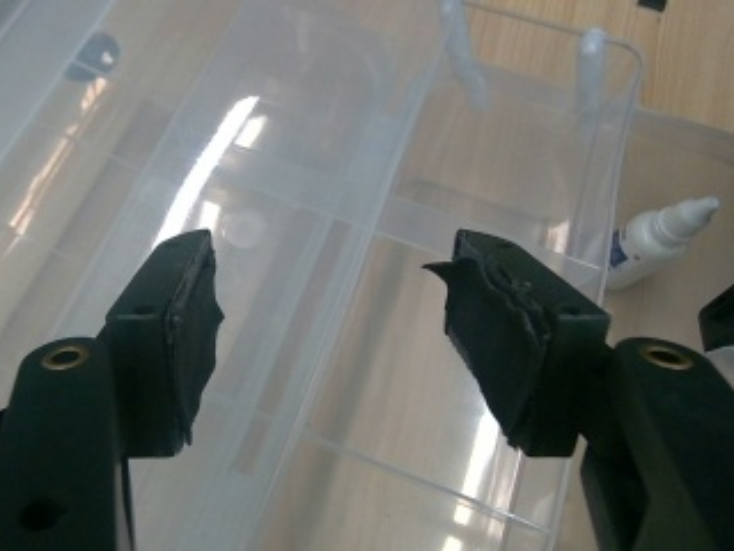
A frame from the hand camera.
the small white bottle span across	2.8 cm
